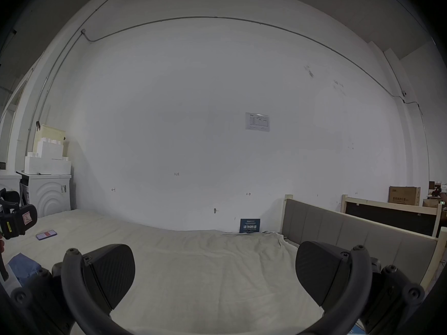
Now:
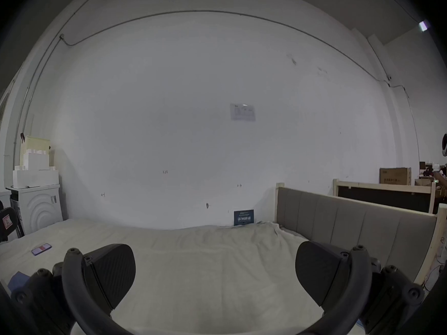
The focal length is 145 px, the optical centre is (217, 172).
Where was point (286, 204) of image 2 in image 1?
[292, 216]
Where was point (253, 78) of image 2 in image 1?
[270, 88]
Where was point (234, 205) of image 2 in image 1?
[241, 213]
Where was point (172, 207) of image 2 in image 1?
[180, 209]
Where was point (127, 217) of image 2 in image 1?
[134, 214]
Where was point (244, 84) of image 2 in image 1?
[260, 94]
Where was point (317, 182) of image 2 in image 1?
[325, 197]
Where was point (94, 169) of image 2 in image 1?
[107, 164]
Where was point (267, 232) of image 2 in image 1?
[271, 242]
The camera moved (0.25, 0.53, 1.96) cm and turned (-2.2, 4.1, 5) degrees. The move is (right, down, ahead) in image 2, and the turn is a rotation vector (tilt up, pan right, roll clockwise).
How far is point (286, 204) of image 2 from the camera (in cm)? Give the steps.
Match in image 1: (292, 216)
Lens distortion: too large to triangulate
Depth ≈ 97.2 cm
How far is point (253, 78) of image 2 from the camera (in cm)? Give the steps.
Match in image 1: (270, 88)
Lens distortion: too large to triangulate
Depth ≈ 121.9 cm
